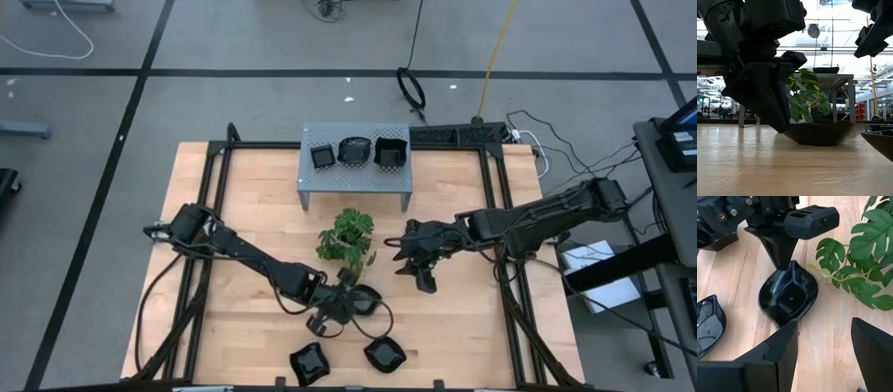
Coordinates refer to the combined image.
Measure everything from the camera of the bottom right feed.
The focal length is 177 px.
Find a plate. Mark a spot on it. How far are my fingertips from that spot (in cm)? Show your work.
Where the fingertips would meet: pixel (823, 325), depth: about 10.9 cm
Plate: pixel (788, 299), depth: about 25.2 cm
Forward = object depth - fingertip depth = 25.2 - 10.9 = 14.3 cm
Right of the fingertips: about -3.6 cm
Down from the fingertips: about -1.2 cm
Straight-line distance = sqrt(forward^2 + right^2 + down^2) = sqrt(14.3^2 + (-3.6)^2 + (-1.2)^2) = 14.8 cm
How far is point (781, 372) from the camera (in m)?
0.065
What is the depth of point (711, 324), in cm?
25.9
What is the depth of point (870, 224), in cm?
18.7
